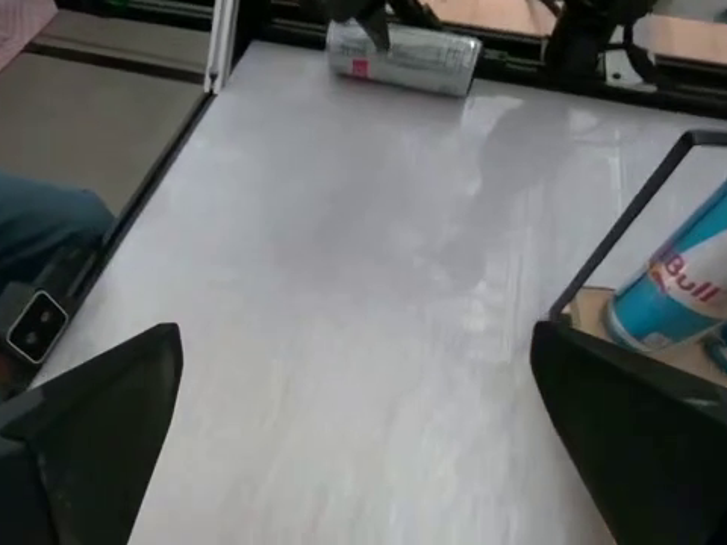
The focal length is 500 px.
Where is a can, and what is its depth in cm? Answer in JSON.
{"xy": [429, 59], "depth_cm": 49.2}
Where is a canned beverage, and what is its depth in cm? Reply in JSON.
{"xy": [726, 259], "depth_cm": 23.3}
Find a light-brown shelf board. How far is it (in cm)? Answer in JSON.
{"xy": [591, 305], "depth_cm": 33.9}
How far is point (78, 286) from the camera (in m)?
0.400
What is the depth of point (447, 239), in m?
0.430
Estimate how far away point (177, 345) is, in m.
0.106
